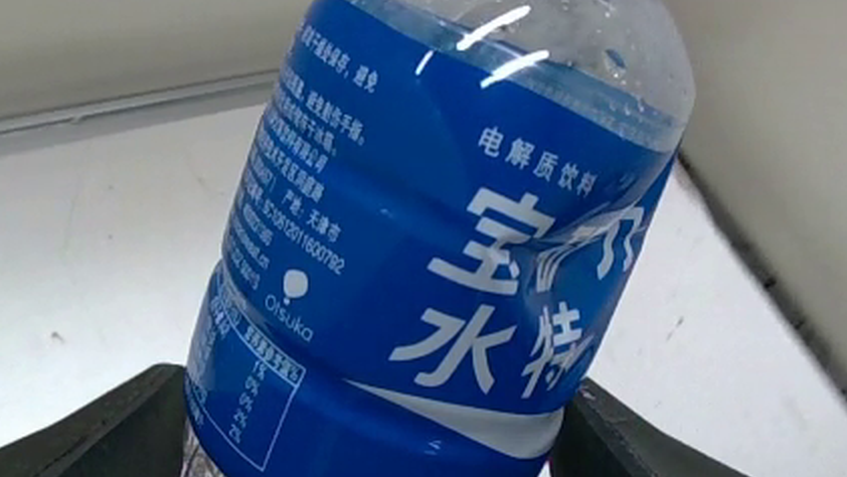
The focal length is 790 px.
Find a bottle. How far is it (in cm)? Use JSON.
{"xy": [459, 160], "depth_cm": 9.6}
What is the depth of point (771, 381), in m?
0.685
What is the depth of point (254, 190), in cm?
11.3
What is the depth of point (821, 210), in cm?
76.0
